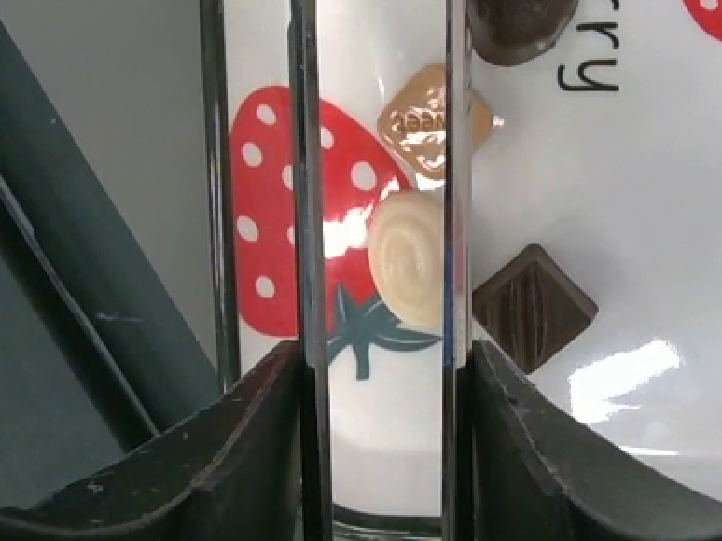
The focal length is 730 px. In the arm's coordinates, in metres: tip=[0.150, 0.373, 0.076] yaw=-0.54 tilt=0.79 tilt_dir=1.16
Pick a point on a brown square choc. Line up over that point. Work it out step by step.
Brown square choc: pixel (530, 308)
Going straight down, the gripper lands at: (413, 315)
Offset right in the image ≈ 0.032 m
Offset up in the image ≈ 0.002 m
Image right, in the arm's axes = (cos(yaw), sin(yaw)) = (cos(-0.54), sin(-0.54)) = (0.858, -0.514)
Image up, in the arm's axes = (-sin(yaw), cos(yaw)) = (0.514, 0.858)
Move = offset right × image right + offset up × image up = 0.032 × (0.858, -0.514) + 0.002 × (0.514, 0.858) = (0.028, -0.015) m
Target = tip + move = (0.150, 0.373) + (0.028, -0.015) = (0.178, 0.358) m
Distance to move = √(0.028² + (-0.015)²) = 0.032 m
Lined up to begin with (within 0.02 m)? 0.032 ≥ 0.02, so no
